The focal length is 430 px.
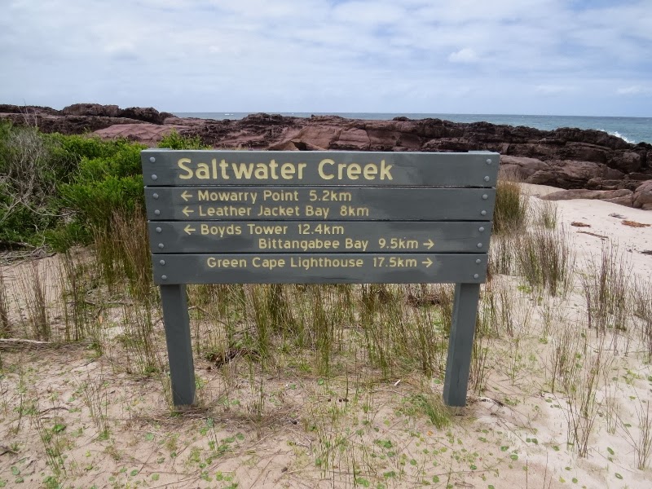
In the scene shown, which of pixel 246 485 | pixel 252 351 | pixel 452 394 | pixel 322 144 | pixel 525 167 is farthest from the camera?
pixel 322 144

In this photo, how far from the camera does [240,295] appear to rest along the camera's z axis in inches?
155

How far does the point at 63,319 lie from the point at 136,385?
52.1 inches

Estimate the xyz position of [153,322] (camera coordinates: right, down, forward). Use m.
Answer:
(-1.50, 0.68, 3.72)

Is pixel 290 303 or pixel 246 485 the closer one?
pixel 246 485

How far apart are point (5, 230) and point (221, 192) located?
4.79m

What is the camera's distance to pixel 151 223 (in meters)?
2.31

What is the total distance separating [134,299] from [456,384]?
2.95 metres

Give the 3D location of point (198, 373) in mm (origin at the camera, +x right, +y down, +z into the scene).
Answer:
(-915, 927, 3057)

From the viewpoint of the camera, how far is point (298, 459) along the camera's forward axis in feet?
7.49

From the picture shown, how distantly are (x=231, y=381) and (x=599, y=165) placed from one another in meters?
18.1

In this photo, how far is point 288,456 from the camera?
2299mm

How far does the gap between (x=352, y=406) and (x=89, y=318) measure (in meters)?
2.52

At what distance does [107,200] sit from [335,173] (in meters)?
3.98

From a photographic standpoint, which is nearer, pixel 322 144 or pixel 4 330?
pixel 4 330

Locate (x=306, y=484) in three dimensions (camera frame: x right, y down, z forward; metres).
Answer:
(-0.10, 1.20, 2.13)

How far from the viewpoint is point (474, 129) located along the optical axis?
76.3 feet

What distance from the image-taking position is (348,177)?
7.54 ft

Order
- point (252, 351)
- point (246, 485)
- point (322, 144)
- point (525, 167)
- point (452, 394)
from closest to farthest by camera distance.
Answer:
point (246, 485), point (452, 394), point (252, 351), point (525, 167), point (322, 144)

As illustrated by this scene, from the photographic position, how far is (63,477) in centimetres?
215

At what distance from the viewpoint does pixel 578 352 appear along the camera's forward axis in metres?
3.39

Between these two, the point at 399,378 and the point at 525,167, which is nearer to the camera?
the point at 399,378

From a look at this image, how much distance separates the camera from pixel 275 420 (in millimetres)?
2549
